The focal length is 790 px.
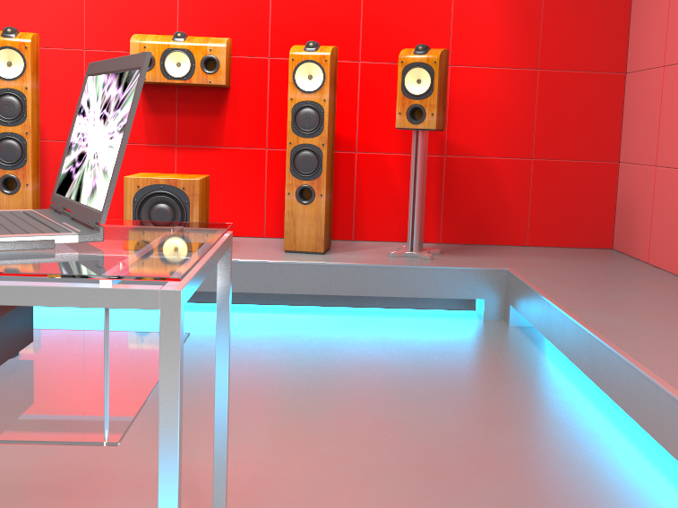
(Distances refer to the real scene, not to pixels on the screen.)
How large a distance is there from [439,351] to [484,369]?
0.28 meters

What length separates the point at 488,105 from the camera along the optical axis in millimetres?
4396

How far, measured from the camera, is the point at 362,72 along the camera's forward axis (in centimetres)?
435

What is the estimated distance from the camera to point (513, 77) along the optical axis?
4375 mm

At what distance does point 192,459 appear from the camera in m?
2.11

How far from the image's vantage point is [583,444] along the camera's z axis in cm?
229

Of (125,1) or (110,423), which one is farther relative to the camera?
(125,1)

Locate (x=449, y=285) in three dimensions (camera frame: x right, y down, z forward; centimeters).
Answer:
(52, 15, 374)

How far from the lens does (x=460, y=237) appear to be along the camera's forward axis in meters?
4.51

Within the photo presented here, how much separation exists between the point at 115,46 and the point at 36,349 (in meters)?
3.28

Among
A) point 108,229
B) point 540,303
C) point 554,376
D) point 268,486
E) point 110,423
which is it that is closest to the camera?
point 110,423

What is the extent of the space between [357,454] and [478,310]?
1845mm

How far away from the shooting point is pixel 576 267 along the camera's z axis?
3.84 meters

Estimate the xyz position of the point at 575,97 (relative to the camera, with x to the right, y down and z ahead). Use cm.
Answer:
(133, -88, 440)

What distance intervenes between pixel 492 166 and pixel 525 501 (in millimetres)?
2777

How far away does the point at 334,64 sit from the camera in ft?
12.9

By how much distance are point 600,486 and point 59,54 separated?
3.58m

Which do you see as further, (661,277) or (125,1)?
(125,1)

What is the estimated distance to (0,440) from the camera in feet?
3.24

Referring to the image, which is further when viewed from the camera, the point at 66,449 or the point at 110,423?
the point at 66,449

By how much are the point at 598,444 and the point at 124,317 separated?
2158mm

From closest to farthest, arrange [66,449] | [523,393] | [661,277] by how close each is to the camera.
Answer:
[66,449]
[523,393]
[661,277]

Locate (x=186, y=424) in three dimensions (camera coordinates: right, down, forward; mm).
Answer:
(-443, 497, 2353)
